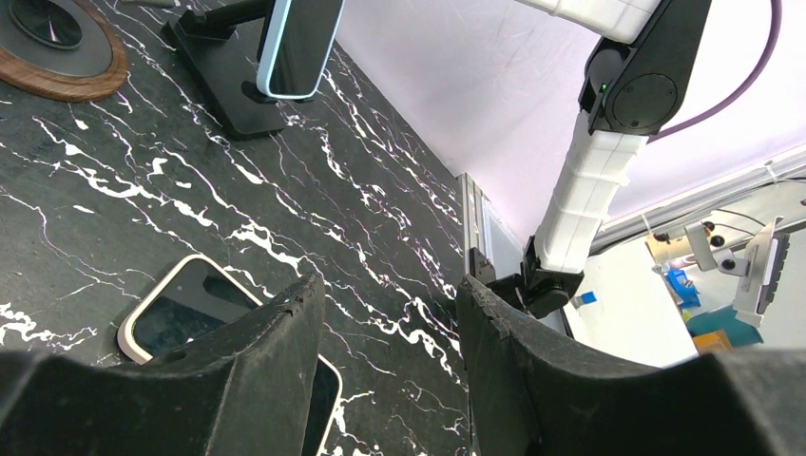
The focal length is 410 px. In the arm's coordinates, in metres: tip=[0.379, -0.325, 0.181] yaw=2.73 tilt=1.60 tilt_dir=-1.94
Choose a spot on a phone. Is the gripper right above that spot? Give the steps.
Phone: pixel (300, 24)
Going straight down, the gripper lands at: (162, 390)
Offset right in the picture ≈ -0.045 m, after correcting for the viewing angle (in raw pixels, the point is right of the landing spot)
Offset up in the picture ≈ 0.238 m
Picture right, in the arm's axes = (cos(yaw), sin(yaw)) = (cos(2.73), sin(2.73)) = (-0.916, 0.400)
Picture up, in the arm's axes = (-sin(yaw), cos(yaw)) = (-0.400, -0.916)
Move = offset right * picture right + offset up * picture up = -0.045 * (-0.916, 0.400) + 0.238 * (-0.400, -0.916) = (-0.054, -0.236) m
Goal = tip + move = (0.379, -0.325) + (-0.054, -0.236) = (0.325, -0.561) m
Distance to move = sqrt((-0.054)^2 + (-0.236)^2) = 0.242 m
Lined up (within 0.02 m)? 0.242 >= 0.02, so no
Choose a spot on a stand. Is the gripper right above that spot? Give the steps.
Stand: pixel (211, 52)
Going straight down, the gripper lands at: (162, 390)
Offset right in the picture ≈ -0.075 m, after correcting for the viewing angle (in raw pixels, the point is right of the landing spot)
Offset up in the picture ≈ 0.276 m
Picture right, in the arm's axes = (cos(yaw), sin(yaw)) = (cos(2.73), sin(2.73)) = (-0.916, 0.400)
Picture up, in the arm's axes = (-sin(yaw), cos(yaw)) = (-0.400, -0.916)
Move = offset right * picture right + offset up * picture up = -0.075 * (-0.916, 0.400) + 0.276 * (-0.400, -0.916) = (-0.042, -0.283) m
Goal = tip + move = (0.379, -0.325) + (-0.042, -0.283) = (0.337, -0.608) m
Distance to move = sqrt((-0.042)^2 + (-0.283)^2) = 0.286 m
Lined up (within 0.02 m)? 0.286 >= 0.02, so no
